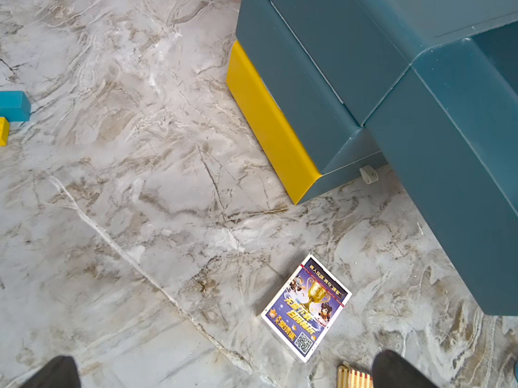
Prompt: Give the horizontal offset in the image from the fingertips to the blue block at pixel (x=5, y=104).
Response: 25 cm to the left, roughly.

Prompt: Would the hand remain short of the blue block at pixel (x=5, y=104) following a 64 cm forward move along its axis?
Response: no

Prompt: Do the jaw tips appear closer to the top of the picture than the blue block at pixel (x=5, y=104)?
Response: No.

